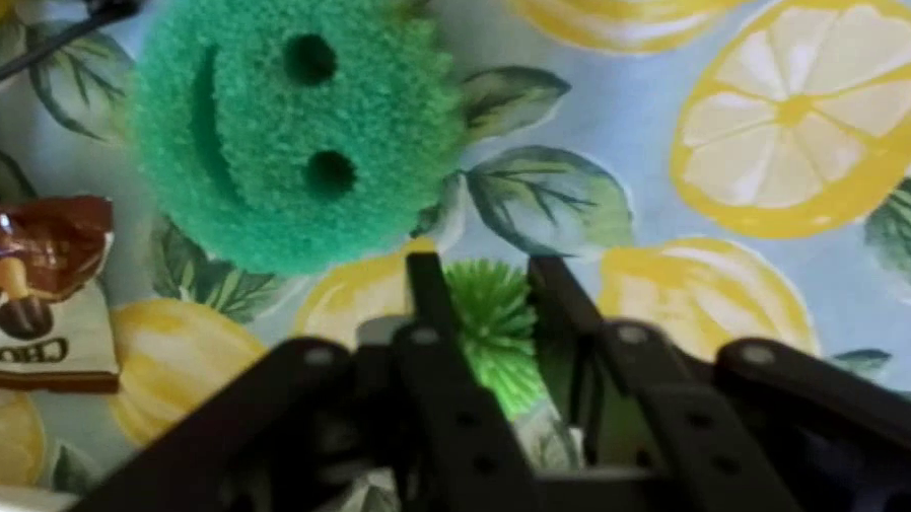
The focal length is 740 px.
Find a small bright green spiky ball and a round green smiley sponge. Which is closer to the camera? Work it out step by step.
Small bright green spiky ball: pixel (489, 286), depth: about 16.5 cm
Round green smiley sponge: pixel (295, 103), depth: about 21.2 cm
Comparison: 16.5 < 21.2
Answer: small bright green spiky ball
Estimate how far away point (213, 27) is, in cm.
21.0
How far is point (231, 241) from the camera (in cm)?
23.0
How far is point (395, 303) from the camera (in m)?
0.27
